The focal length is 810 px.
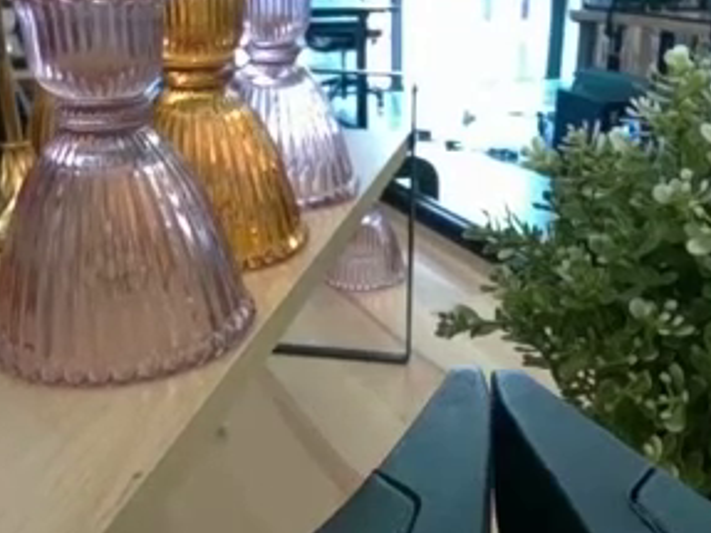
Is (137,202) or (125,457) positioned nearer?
(125,457)

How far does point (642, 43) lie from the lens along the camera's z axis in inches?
131.11

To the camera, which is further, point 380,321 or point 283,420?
point 380,321

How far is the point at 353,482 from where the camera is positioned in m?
0.400

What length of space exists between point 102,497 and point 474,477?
0.338ft

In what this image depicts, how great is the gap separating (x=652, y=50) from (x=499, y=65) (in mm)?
1212

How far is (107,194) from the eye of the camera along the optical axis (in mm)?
198

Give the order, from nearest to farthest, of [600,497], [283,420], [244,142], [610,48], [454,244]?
1. [600,497]
2. [244,142]
3. [283,420]
4. [454,244]
5. [610,48]

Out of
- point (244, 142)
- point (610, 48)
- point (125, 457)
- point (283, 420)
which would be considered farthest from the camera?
point (610, 48)

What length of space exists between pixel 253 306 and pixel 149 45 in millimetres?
75

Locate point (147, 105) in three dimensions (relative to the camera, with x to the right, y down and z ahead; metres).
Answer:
(-0.050, -0.039, 0.204)

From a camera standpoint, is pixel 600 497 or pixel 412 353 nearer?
pixel 600 497

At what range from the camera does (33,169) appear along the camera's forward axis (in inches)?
8.08

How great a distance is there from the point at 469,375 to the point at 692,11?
350.0cm

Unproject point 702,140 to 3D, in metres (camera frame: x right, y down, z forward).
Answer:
(0.096, -0.035, 0.217)

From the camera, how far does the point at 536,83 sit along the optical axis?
440.0cm

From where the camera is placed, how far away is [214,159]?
26.4 cm

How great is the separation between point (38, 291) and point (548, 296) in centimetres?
15.3

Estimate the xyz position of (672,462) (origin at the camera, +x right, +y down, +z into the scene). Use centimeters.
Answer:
(9.0, 5.6, 22.2)

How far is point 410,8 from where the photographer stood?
4385mm

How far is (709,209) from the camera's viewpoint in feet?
0.692

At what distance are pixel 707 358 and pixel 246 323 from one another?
0.416ft

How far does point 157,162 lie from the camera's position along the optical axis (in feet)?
0.681
